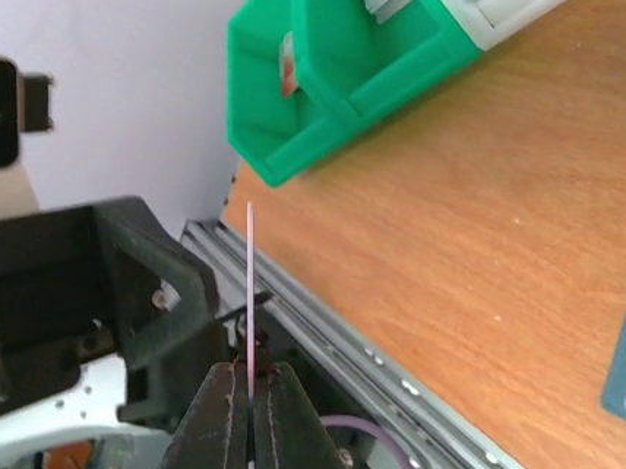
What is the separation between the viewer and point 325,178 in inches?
20.85

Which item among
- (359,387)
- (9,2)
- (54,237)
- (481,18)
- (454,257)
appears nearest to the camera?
(54,237)

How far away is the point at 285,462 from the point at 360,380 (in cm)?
40.0

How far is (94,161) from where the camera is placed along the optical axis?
0.65 meters

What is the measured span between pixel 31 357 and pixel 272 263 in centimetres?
38.6

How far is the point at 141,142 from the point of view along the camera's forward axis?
670 mm

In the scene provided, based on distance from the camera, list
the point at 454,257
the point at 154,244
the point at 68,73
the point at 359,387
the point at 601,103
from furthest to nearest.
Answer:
1. the point at 68,73
2. the point at 359,387
3. the point at 454,257
4. the point at 601,103
5. the point at 154,244

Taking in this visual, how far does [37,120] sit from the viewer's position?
20.6 cm

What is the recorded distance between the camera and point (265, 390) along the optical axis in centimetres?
8.4

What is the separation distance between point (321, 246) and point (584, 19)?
0.27 metres

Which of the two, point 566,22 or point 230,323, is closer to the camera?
point 566,22

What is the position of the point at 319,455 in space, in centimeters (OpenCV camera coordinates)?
(0.1, 2.4, 6.5)

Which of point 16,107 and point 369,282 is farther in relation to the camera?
point 369,282

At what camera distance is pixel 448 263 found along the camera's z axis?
40.3 centimetres

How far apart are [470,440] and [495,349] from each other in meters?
0.06

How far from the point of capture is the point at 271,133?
55.5 centimetres

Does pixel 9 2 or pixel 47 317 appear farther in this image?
pixel 9 2

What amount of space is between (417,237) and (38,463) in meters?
1.09

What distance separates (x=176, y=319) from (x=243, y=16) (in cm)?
45.3

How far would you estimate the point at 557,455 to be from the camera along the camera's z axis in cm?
32.6

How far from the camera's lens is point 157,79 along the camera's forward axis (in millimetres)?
653

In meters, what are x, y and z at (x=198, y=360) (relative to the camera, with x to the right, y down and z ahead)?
(-0.082, 0.089, 0.408)

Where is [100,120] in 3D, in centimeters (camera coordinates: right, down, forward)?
(-24.6, -13.2, 63.6)
